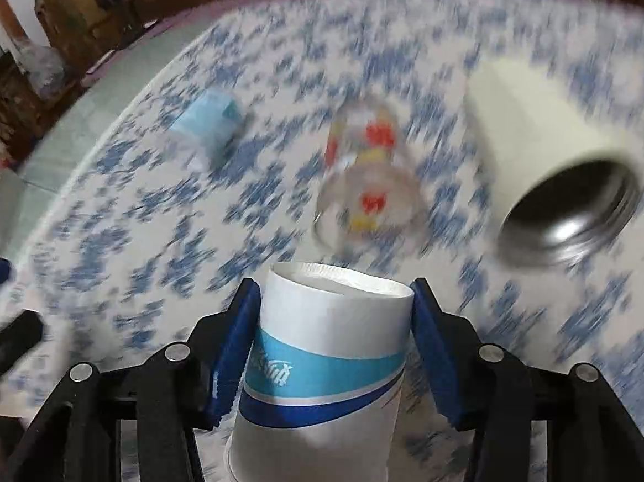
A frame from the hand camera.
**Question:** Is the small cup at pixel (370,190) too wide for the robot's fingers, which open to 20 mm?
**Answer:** yep

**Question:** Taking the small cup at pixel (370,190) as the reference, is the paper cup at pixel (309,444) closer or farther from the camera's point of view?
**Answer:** closer

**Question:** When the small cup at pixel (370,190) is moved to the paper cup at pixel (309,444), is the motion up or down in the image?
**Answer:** down

